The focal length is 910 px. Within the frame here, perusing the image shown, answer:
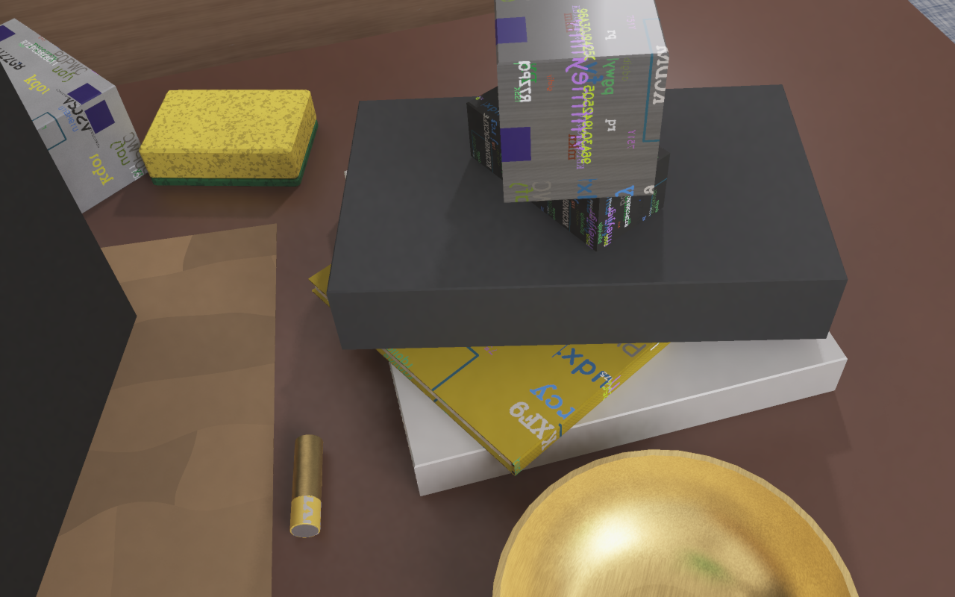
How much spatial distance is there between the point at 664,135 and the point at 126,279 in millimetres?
333

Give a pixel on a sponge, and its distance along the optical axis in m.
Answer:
(230, 138), 0.594 m

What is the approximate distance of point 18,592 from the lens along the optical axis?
411 millimetres

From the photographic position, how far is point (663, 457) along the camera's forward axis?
40.2 cm

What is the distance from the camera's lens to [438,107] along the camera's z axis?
51.5 cm

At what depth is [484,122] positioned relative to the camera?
45.4 centimetres

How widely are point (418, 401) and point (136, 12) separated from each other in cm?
56.0

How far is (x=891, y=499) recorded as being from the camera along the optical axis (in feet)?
1.417

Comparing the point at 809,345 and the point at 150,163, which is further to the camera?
the point at 150,163

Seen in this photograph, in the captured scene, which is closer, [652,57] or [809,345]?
[652,57]

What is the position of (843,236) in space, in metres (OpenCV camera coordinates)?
(0.220, -0.038, 0.546)

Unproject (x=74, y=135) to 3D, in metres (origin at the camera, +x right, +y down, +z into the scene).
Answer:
(-0.253, -0.102, 0.568)

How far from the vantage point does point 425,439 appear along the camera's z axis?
436 mm

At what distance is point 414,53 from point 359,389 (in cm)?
31.6

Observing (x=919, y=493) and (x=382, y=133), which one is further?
(x=382, y=133)

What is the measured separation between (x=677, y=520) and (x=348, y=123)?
37.3cm

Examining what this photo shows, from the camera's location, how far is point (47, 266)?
440 mm

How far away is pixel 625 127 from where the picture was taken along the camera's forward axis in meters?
0.375
